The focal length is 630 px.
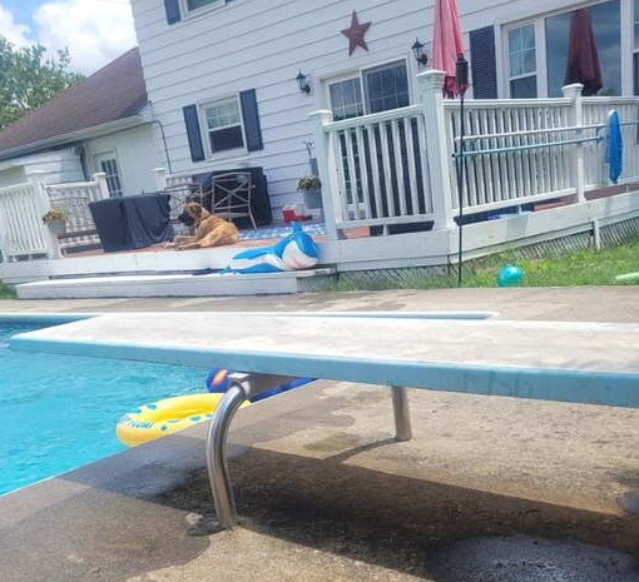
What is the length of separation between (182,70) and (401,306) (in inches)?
353

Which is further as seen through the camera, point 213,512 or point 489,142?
point 489,142

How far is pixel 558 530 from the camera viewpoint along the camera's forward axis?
1.93 metres

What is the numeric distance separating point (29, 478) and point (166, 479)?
2691 millimetres

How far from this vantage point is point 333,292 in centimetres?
658

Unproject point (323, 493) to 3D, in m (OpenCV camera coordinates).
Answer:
(0.02, 0.77, 2.38)

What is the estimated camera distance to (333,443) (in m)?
2.84

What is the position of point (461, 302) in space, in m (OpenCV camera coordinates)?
(1.12, 0.09, 4.92)

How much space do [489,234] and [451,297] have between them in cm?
129

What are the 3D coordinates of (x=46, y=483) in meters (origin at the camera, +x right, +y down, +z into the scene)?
(-1.21, 0.86, 2.83)

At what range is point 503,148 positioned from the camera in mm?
6059

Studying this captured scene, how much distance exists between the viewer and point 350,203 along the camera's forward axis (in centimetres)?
686

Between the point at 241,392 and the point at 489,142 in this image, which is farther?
the point at 489,142

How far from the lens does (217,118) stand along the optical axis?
39.8ft

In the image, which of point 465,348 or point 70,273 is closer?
point 465,348

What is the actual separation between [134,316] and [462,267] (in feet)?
11.9

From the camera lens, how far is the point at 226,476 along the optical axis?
85.1 inches

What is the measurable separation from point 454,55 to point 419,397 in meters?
4.61

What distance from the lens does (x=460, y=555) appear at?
186cm

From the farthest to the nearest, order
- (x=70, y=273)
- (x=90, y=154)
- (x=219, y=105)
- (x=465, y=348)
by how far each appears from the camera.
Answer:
1. (x=90, y=154)
2. (x=219, y=105)
3. (x=70, y=273)
4. (x=465, y=348)

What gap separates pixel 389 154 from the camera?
6.17 meters

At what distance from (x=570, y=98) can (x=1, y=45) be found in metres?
52.8

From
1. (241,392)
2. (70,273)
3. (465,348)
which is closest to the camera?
(465,348)
